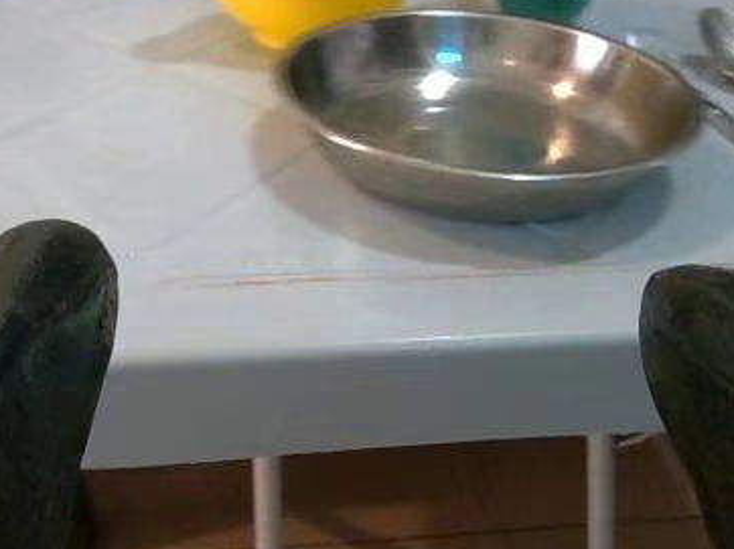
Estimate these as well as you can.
The actual distance between the spot at pixel (x=420, y=104) and the spot at pixel (x=570, y=331) is close to 14.4 cm.
The spot at pixel (x=53, y=529) is at a depth of 8.1 cm.
The estimated distance from the spot at pixel (x=568, y=86) to the spot at pixel (x=53, y=306) is 31.6 cm.
Along the camera's viewing axis, the spot at pixel (x=570, y=331) is 24.6 cm out.
